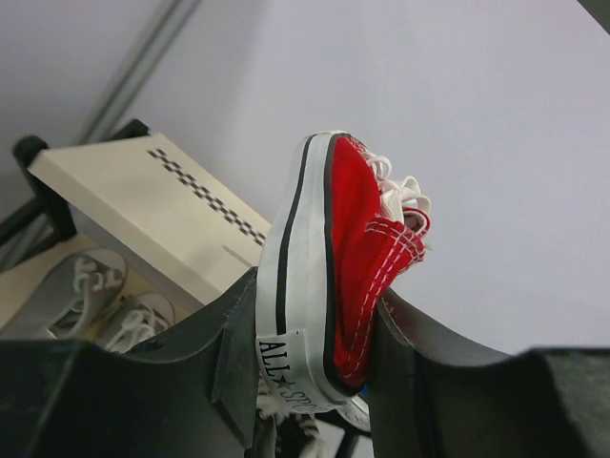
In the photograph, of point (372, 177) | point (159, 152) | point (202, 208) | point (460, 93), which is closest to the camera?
point (372, 177)

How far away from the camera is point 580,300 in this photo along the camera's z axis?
0.585 meters

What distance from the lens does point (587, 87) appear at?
0.502 meters

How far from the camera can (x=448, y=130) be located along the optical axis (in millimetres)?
533

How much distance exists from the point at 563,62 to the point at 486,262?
0.975ft

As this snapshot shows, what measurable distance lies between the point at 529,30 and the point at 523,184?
0.682 feet

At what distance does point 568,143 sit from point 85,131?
0.703 meters

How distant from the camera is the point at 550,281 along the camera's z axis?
58.1cm

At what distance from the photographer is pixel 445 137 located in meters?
0.537

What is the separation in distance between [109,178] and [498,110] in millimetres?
502

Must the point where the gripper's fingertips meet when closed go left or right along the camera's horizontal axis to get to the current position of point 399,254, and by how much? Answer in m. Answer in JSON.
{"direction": "right", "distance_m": 0.029}

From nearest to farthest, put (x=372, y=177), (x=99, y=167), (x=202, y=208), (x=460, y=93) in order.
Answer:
(x=372, y=177)
(x=99, y=167)
(x=202, y=208)
(x=460, y=93)

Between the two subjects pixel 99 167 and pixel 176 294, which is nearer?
pixel 99 167

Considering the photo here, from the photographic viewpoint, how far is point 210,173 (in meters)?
0.582

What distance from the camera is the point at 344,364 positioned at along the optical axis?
0.364 feet

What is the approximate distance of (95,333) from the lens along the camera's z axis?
1.355ft

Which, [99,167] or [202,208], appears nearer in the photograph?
[99,167]

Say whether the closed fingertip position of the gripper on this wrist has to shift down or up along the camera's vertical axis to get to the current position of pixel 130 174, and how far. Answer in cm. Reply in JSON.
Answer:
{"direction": "up", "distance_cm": 7.6}

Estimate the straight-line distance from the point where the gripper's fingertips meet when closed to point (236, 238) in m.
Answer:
0.316

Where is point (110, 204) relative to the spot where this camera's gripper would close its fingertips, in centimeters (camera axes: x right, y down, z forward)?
(-17.2, -4.1, 16.8)

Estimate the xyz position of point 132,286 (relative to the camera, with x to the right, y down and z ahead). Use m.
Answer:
(-0.252, 0.081, 0.524)

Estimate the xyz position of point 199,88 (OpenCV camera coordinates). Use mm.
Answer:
(-163, -209, 549)

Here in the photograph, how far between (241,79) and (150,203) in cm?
26.7

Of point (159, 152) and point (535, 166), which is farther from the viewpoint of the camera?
point (535, 166)

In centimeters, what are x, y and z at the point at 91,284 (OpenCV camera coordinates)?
(-24.4, 6.2, 41.4)

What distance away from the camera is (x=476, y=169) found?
1.785 ft

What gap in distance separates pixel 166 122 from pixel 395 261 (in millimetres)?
537
